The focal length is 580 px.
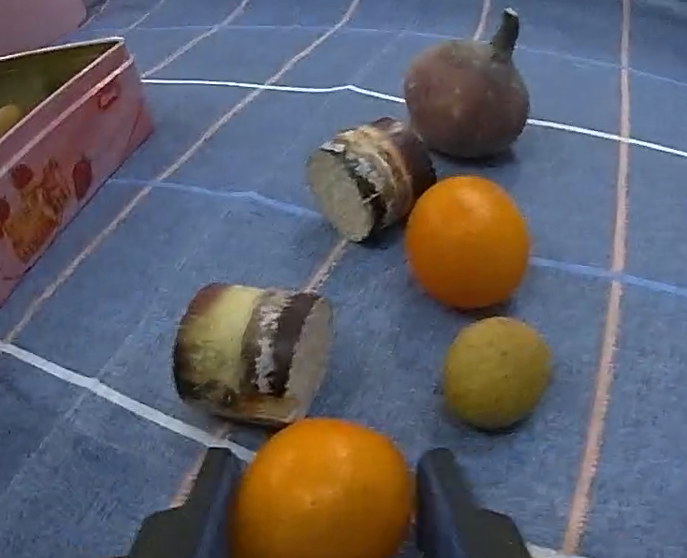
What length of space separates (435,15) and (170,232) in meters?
0.235

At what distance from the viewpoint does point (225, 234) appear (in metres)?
0.196

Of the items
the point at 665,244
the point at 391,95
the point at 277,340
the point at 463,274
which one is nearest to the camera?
the point at 277,340

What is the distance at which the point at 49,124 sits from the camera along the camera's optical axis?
0.199m

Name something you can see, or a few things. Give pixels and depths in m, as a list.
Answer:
- stemmed purple fruit (468, 98): 0.195 m
- cut chunk (253, 354): 0.121 m
- pink tin (19, 215): 0.191 m
- yellow-green fruit (498, 374): 0.125 m

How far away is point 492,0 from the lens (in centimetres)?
32.9

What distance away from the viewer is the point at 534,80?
271mm

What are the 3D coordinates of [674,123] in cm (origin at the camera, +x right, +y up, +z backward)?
(15.8, 7.7, -23.5)

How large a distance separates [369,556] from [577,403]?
0.230 feet

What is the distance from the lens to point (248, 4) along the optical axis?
390 millimetres

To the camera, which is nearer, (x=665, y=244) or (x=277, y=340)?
(x=277, y=340)

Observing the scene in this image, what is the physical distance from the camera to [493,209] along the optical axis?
15.0 centimetres

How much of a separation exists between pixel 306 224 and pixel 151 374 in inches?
2.95

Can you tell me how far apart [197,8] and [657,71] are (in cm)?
32.9

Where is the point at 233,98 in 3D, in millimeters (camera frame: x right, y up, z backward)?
(-55, 92, -279)

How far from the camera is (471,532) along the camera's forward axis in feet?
0.277

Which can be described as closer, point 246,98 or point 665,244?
point 665,244

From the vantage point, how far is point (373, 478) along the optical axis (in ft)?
0.327
